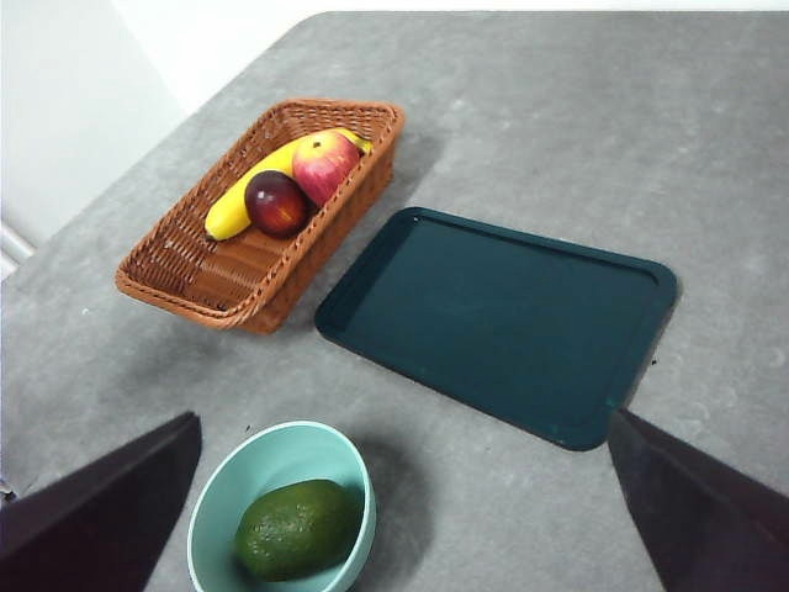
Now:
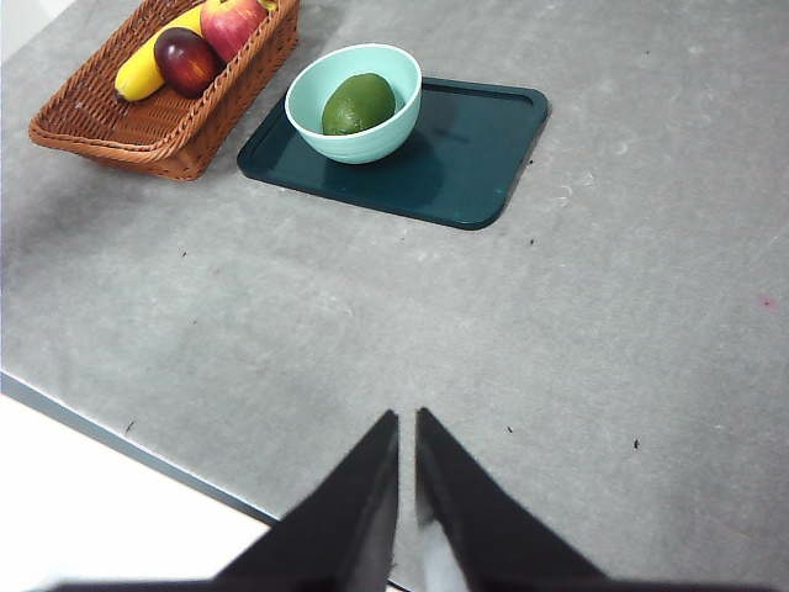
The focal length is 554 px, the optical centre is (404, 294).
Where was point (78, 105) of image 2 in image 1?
[168, 244]
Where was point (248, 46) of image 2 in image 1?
[336, 197]
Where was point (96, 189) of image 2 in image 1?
[176, 333]
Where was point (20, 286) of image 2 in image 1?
[88, 441]
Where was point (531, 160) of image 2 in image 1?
[655, 360]
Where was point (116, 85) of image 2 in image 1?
[206, 225]
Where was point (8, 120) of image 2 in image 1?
[111, 242]
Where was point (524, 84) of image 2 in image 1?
[647, 253]
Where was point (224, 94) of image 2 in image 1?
[307, 251]
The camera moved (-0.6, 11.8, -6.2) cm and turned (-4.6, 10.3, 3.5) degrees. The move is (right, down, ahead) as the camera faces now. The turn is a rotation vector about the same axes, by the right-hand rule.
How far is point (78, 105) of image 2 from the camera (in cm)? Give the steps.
Match in image 1: (168, 244)
Lens distortion: small
With the camera's turn undone = (168, 244) rotated by (4.6, -10.3, -3.5) degrees = (31, 211)
Disparity in y = 211 - 105 = 106 px
Pixels from centre = 211 - 294 = -83 px
Depth = (focal length * move down - pixels from centre * move ahead) / disparity = (554 * 11.8 - (-83) * (-6.2)) / 106 = (6537.2 - 514.6) / 106 = 6022.6 / 106 = 56.8 cm
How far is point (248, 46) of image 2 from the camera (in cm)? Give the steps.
Match in image 1: (336, 197)
Lens distortion: small
With the camera's turn undone = (336, 197) rotated by (4.6, -10.3, -3.5) degrees = (222, 153)
Disparity in y = 153 - 46 = 107 px
Pixels from centre = 153 - 294 = -141 px
Depth = (focal length * move down - pixels from centre * move ahead) / disparity = (554 * 11.8 - (-141) * (-6.2)) / 107 = (6537.2 - 874.2) / 107 = 5663 / 107 = 52.9 cm
